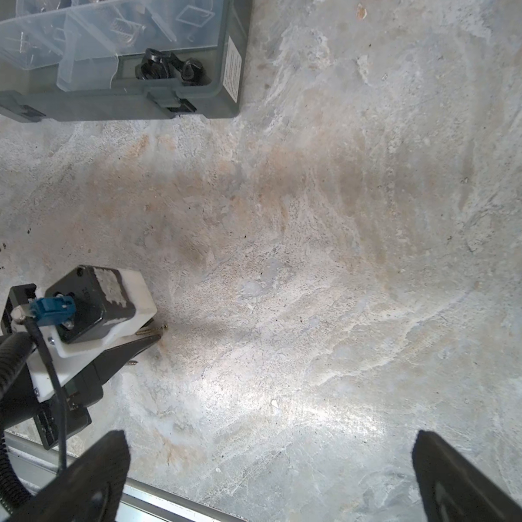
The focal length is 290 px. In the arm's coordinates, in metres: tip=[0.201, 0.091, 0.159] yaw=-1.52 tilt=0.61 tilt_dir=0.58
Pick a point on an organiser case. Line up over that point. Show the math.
Organiser case: at (100, 106)
Spot straight below the gripper: (328, 357)
Gap right in the picture ≈ -0.204 m
Gap up in the picture ≈ 0.214 m
Picture right, in the arm's axes = (cos(yaw), sin(yaw)) = (cos(-1.52), sin(-1.52)) = (0.051, -0.999)
Picture up, in the arm's axes = (-sin(yaw), cos(yaw)) = (0.999, 0.051)
Move = gap right × picture right + gap up × picture up = -0.204 × (0.051, -0.999) + 0.214 × (0.999, 0.051) = (0.203, 0.215) m
New position = tip + move = (0.201, 0.091) + (0.203, 0.215) = (0.404, 0.306) m
Distance to move = √(0.203² + 0.215²) = 0.296 m
Lined up before the move (within 0.02 m)? 0.296 ≥ 0.02, so no
